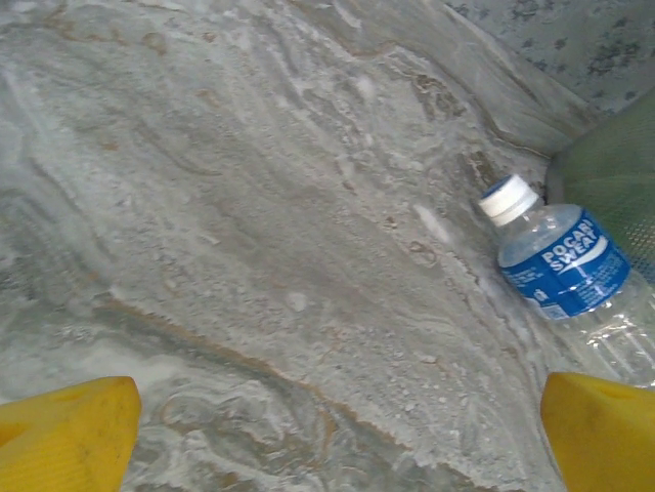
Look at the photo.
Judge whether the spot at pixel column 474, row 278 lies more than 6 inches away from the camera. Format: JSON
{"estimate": true}
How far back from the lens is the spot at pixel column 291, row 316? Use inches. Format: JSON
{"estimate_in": 8.0}
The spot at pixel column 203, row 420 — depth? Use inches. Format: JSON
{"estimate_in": 6.7}
